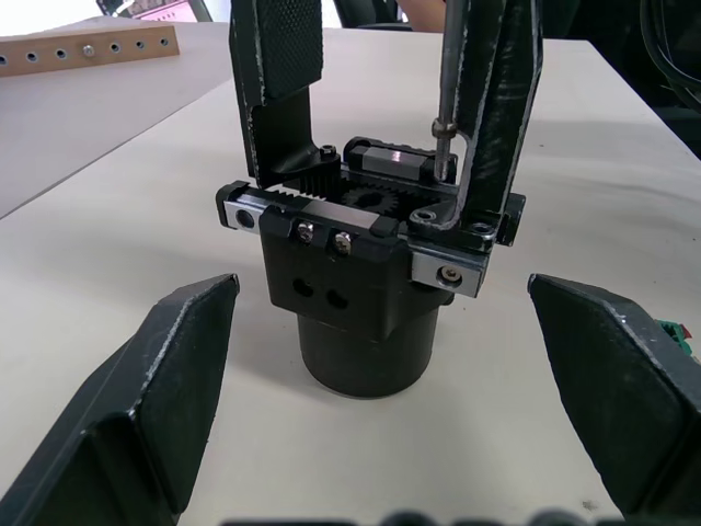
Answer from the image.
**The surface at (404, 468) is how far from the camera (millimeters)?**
About 118 millimeters.

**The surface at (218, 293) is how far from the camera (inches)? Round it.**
About 3 inches.

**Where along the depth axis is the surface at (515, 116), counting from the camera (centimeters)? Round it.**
About 8 centimeters.

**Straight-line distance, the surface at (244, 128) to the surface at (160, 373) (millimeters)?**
About 68 millimeters.

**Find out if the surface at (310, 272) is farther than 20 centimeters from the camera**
No.

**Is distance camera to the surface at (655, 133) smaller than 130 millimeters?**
No.

